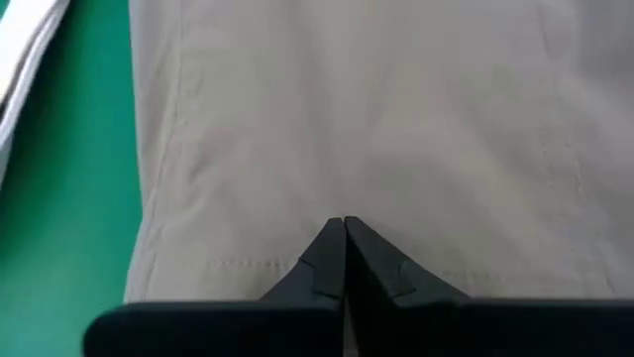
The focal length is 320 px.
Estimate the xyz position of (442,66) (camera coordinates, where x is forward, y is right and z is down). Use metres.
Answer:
(0.130, 0.051, -0.046)

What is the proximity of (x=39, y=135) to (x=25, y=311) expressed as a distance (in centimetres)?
7.4

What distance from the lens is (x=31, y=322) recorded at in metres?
0.13

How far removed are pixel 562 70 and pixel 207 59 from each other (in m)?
0.14

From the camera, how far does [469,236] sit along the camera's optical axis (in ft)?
0.37

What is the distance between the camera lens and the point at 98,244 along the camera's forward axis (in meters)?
0.13

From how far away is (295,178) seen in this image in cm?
12.3

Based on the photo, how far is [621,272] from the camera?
0.11m

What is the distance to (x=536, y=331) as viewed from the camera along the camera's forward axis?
3.5cm

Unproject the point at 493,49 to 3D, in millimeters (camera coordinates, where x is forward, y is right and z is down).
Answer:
(130, 73, -54)

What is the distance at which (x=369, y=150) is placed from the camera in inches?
4.82

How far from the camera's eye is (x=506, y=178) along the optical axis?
119 mm

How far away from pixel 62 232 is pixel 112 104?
0.06m

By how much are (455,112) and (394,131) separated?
0.03 m

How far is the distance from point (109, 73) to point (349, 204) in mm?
122

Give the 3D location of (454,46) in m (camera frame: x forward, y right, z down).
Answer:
(0.132, 0.057, -0.055)

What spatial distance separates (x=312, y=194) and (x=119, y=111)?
0.09 m

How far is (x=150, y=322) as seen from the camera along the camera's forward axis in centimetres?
3.5
